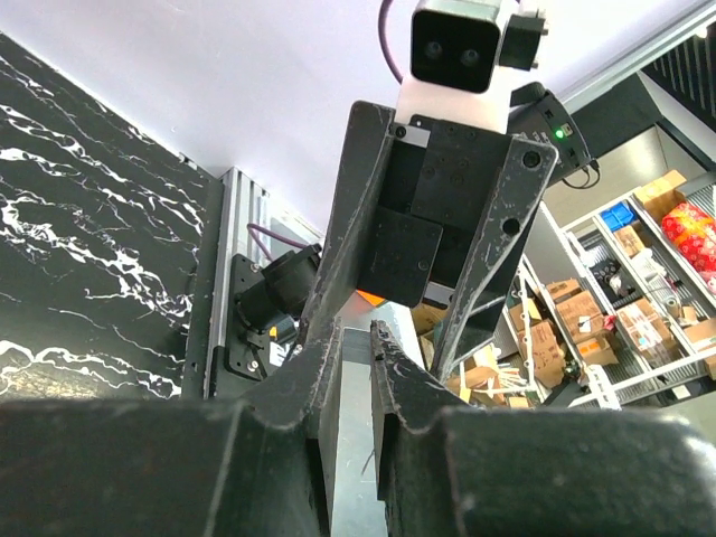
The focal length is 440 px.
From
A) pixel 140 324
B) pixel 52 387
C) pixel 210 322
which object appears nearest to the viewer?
pixel 52 387

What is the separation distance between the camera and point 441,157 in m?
0.222

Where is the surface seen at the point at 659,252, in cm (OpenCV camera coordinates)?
(258.3, -17.5, 371.9)

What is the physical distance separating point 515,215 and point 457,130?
54mm

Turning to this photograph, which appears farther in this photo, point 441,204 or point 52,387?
point 52,387

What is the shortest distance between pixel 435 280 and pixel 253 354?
1.312 ft

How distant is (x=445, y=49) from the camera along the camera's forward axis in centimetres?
20.9

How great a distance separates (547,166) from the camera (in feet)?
0.643

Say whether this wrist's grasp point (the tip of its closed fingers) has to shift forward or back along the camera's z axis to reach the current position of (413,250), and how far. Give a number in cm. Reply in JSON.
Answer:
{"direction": "forward", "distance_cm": 8.8}

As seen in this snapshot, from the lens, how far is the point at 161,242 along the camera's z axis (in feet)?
1.858

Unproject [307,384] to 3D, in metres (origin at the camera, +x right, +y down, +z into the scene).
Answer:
(-0.011, 0.023, 0.089)

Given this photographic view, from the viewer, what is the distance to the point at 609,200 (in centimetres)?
411.0

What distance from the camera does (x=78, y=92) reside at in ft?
1.900

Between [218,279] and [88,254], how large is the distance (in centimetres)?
17.7

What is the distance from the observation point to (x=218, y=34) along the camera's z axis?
62.1cm

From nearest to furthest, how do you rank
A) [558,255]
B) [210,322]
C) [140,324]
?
[140,324], [210,322], [558,255]

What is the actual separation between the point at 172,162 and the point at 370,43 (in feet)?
1.174

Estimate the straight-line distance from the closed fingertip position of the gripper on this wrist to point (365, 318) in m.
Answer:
0.736

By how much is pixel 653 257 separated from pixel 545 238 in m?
3.410

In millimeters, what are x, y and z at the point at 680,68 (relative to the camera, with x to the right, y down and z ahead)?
(2884, -1831, 3877)

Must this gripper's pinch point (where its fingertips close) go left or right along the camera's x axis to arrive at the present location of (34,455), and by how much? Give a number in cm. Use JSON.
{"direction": "left", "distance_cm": 2.2}

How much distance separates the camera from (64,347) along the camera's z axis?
0.400m

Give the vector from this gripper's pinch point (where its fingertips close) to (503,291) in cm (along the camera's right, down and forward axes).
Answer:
(7.5, -1.0, 7.2)

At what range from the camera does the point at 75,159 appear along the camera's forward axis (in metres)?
0.518

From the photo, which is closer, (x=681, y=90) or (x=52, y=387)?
(x=52, y=387)

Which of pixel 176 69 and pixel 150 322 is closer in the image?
pixel 150 322

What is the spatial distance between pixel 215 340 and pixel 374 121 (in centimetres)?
42.0
